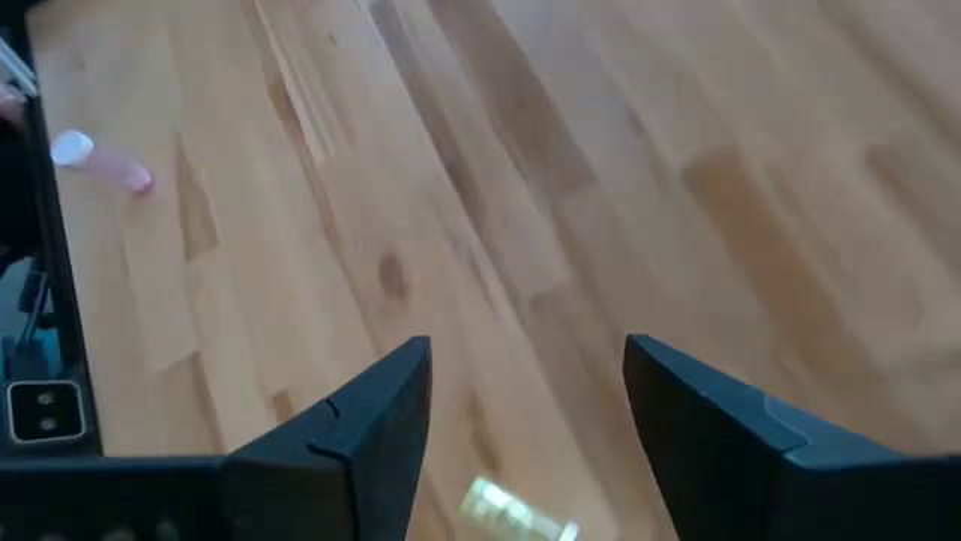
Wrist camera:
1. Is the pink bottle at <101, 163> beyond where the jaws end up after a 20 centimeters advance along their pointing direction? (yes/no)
Yes
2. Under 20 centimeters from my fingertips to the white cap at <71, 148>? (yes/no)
No
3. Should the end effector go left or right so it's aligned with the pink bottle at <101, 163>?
Left
